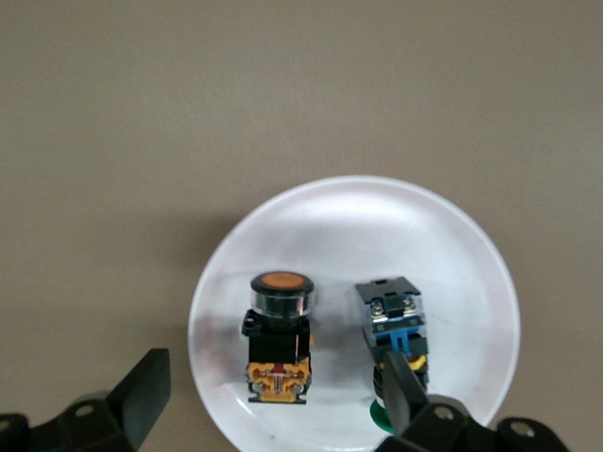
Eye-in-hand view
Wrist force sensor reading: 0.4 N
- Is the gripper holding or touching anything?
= Unclear; one finger overlaps the green-capped part
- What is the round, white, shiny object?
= A plate
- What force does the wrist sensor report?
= 0.4 N
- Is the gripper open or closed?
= Open
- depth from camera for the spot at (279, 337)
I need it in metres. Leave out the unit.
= 0.188
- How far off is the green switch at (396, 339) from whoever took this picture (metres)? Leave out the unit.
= 0.187
